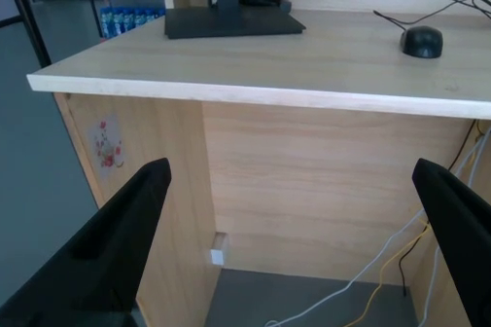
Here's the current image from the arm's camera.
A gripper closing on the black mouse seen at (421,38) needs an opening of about 5 centimetres.
